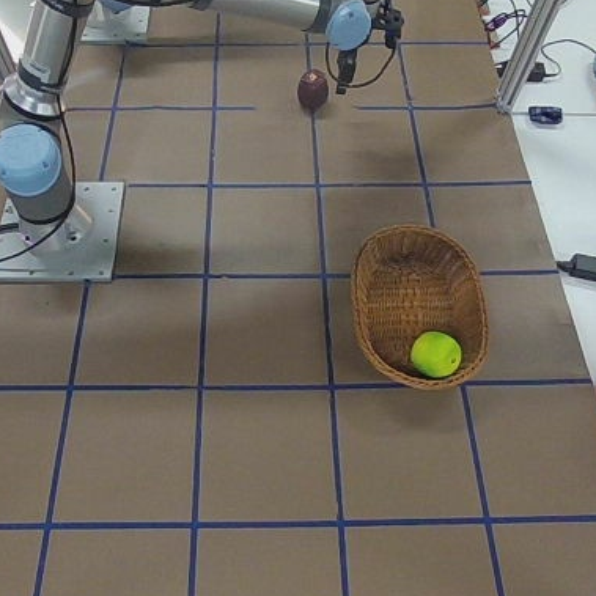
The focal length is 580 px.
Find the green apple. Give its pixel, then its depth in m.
(436, 354), 0.989 m
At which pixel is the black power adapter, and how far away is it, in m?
(587, 268), 1.253 m
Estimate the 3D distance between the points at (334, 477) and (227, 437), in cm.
19.5
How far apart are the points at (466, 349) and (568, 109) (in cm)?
87.1
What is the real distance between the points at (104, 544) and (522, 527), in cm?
67.5
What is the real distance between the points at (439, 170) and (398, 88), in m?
0.281
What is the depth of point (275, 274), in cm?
118.5
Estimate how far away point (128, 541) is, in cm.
93.4
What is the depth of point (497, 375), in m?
1.068
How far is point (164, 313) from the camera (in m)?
1.143
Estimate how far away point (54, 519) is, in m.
0.952
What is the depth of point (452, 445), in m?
1.004
